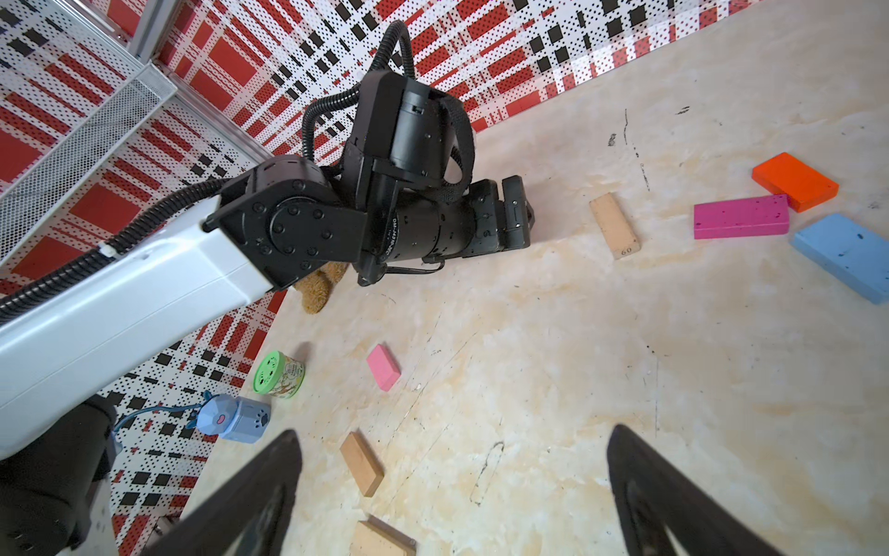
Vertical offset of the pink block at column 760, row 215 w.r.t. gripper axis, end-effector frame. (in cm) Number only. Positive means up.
+1.2
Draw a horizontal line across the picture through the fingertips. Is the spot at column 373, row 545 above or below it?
below
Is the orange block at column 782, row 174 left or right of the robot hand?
right
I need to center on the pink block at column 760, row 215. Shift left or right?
right
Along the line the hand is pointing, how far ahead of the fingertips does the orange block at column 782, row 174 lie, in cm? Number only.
21.3
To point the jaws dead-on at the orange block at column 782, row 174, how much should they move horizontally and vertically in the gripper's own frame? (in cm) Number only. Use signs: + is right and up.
(+28.5, +3.9)
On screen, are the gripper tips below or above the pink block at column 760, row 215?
below
